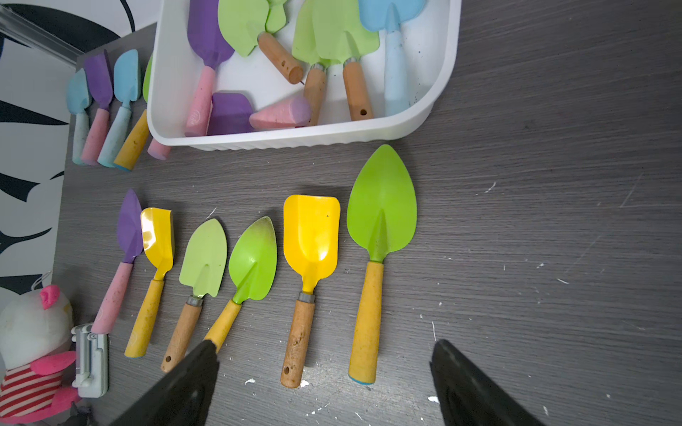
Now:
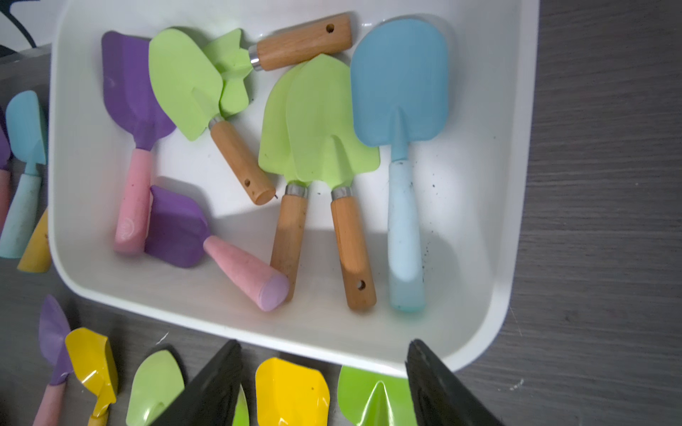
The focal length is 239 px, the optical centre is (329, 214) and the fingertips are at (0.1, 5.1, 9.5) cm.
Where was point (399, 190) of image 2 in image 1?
[392, 48]
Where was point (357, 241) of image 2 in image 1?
[361, 88]
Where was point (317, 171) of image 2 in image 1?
[333, 53]
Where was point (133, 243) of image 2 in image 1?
[198, 128]
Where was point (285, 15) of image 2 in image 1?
out of view
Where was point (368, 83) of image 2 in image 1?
out of view
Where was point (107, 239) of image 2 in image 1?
[181, 128]
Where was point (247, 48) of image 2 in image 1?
out of view
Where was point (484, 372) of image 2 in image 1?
[464, 183]
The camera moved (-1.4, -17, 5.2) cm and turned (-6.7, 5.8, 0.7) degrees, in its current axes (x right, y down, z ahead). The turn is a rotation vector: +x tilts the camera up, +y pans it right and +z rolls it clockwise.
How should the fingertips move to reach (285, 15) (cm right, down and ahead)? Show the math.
Match in image 1: out of view, so can't triangulate
Depth ≈ 19.9 cm
Right of the camera ≈ -3.6 cm
Down from the camera ≈ -15.5 cm
From the fingertips = (right, down, depth) - fingertips = (-3.6, -15.5, 19.9) - (0.1, 5.1, 9.5) = (-3.7, -20.6, 10.4) cm
Between the fingers? no
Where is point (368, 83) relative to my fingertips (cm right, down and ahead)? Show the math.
Match in image 1: out of view, so can't triangulate
Depth ≈ 17.8 cm
Right of the camera ≈ 2.9 cm
Down from the camera ≈ -9.2 cm
From the fingertips = (right, down, depth) - fingertips = (2.9, -9.2, 17.8) - (0.1, 5.1, 9.5) = (2.8, -14.3, 8.3) cm
Between the fingers? no
